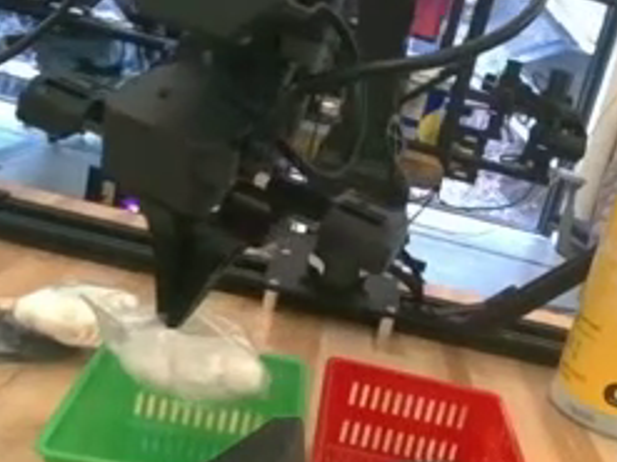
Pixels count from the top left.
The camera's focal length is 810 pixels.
- Give the depth of the surface at (610, 88) relative to the camera.
- 388.4 cm
- Estimate the camera's range to the surface at (178, 318).
- 40.9 cm
- The surface at (133, 168) is how far from the surface at (33, 380)?
- 24.5 cm
- What's the spatial distance between the surface at (488, 121) and the surface at (610, 88)?
- 153.5 cm
- What distance is the surface at (33, 380) from the camera at?
- 51.8 cm
- dist the surface at (98, 428) to the surface at (178, 318)?
- 7.5 cm
- Depth to the surface at (1, 158), please.
- 392.4 cm
- Camera distance of the surface at (133, 168)?
- 32.9 cm
